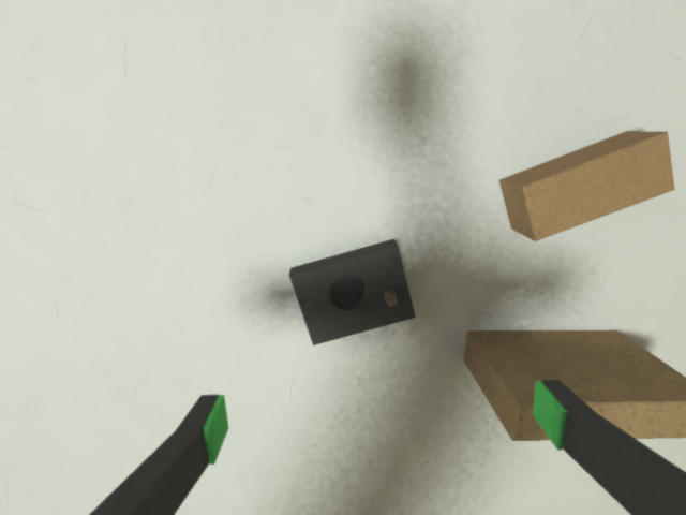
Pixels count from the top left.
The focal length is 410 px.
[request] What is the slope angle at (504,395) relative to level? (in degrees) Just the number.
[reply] 90
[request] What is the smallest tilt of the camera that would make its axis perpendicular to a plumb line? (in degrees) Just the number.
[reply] 72
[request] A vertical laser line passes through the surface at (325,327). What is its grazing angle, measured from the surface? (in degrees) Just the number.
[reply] 90
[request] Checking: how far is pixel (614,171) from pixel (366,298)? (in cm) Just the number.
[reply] 15.4
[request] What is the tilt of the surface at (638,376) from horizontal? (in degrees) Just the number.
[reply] 90
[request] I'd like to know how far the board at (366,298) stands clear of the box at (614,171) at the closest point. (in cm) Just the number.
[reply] 7.1
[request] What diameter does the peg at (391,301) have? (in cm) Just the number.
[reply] 0.7
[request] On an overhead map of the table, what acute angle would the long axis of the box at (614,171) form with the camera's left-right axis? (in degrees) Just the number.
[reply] 21
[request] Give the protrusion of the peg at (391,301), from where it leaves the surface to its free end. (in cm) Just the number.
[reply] 0.9
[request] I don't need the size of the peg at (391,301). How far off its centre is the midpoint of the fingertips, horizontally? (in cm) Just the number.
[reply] 2.2
